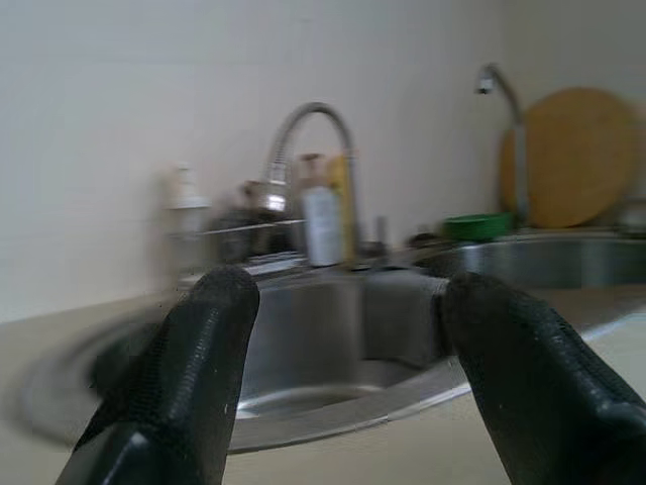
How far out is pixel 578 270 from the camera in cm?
78.0

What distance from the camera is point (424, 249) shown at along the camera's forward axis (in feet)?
2.621

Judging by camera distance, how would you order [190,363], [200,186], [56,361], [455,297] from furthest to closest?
[200,186] > [56,361] > [455,297] > [190,363]

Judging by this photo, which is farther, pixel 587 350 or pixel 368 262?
pixel 368 262

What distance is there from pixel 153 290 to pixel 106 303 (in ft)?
0.207

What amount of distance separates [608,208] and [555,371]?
3.072 ft

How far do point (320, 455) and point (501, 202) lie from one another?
902 millimetres

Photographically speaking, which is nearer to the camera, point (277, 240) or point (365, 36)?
point (277, 240)

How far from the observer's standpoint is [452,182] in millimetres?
911

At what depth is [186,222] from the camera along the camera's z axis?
23.70 inches

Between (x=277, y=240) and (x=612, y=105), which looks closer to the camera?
(x=277, y=240)

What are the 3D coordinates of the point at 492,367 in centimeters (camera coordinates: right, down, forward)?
(3.1, 2.4, 8.0)

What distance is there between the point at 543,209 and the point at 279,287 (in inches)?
24.48

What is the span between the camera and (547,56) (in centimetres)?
90.5

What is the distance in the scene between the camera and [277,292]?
0.598 metres

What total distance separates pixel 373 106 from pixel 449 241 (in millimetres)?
303

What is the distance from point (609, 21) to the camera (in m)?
0.834

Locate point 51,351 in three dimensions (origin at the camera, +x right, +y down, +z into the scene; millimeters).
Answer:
(-258, 103, 396)

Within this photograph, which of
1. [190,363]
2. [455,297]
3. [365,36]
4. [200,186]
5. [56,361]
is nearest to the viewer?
[190,363]

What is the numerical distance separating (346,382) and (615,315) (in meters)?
0.365

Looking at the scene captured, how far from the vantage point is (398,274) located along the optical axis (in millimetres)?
579

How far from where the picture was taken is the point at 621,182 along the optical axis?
0.823m

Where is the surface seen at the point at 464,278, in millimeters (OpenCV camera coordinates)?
(33, 9, 103)
